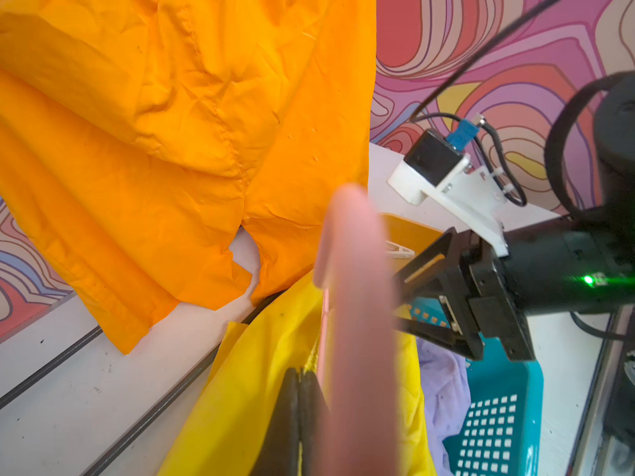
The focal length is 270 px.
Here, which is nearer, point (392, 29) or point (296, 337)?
point (296, 337)

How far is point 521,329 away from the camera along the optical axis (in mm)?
188

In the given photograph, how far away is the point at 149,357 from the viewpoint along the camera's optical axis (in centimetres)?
40.8

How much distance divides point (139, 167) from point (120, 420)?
329mm

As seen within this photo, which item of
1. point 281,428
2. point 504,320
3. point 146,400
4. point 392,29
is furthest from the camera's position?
point 392,29

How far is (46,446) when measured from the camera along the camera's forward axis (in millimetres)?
336

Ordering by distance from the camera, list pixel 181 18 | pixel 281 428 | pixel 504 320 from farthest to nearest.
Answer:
pixel 181 18 > pixel 504 320 > pixel 281 428

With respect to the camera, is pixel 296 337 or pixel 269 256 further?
pixel 269 256

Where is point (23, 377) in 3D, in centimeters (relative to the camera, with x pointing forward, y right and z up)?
(39.1, -46.9, -20.9)

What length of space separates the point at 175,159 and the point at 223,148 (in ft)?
0.172

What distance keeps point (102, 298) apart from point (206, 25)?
351mm

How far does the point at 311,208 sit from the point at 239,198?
10.4 cm

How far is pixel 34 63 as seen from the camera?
0.186m

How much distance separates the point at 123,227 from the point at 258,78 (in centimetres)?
25.1

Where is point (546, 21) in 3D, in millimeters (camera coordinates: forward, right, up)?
(480, 388, 346)

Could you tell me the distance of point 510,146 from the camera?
61.9 centimetres

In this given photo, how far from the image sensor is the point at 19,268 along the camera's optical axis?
434 mm

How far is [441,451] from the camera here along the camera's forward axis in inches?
10.58

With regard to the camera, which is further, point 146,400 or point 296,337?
point 146,400

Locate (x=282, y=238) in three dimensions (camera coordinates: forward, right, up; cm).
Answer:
(45.9, -6.2, -0.1)

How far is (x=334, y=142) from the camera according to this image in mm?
342

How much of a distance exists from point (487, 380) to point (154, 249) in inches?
18.42

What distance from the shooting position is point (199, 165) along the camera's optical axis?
293 mm
